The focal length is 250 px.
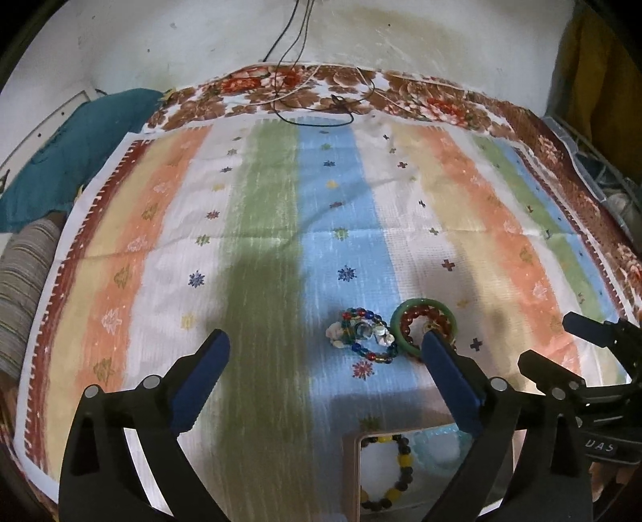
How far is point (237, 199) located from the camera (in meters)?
0.359

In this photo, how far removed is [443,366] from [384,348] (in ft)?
0.548

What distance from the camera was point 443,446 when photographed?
7.07 inches

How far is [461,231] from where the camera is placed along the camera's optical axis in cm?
34.3

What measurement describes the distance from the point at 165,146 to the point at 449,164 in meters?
0.671

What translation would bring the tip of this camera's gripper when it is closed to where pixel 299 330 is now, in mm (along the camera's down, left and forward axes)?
(34, 27, 122)

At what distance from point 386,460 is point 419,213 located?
33.3 centimetres

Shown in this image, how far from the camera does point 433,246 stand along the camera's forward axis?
0.323m

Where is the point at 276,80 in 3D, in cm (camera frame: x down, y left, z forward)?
(-61.3, 16.2, 64.2)

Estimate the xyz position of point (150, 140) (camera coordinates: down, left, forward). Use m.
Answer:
(-0.345, 0.484, 0.491)

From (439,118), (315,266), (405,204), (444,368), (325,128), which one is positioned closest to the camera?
(444,368)

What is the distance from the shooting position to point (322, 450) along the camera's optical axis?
7.15 inches

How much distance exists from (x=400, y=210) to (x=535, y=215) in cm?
37.6

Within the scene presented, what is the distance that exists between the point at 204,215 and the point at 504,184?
632mm

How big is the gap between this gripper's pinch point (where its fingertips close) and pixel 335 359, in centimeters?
12.2

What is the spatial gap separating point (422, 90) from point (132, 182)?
0.898 meters

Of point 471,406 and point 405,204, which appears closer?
point 471,406

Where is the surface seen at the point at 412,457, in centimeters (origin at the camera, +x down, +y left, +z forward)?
(18.7, -8.5, 17.6)

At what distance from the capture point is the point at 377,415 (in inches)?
8.09

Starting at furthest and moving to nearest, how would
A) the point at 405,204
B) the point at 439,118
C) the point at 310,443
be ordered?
the point at 439,118 > the point at 405,204 > the point at 310,443

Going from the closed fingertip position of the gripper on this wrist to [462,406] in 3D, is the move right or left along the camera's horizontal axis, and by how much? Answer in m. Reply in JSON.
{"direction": "right", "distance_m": 0.048}

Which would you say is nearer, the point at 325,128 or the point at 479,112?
the point at 325,128

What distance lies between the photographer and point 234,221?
33.3cm

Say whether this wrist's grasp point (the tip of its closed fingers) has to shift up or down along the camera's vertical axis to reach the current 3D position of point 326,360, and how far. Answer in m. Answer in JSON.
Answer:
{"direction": "down", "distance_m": 0.061}

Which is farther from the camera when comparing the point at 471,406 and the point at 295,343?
the point at 295,343

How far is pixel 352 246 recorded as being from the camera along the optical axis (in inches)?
12.52

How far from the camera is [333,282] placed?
0.289m
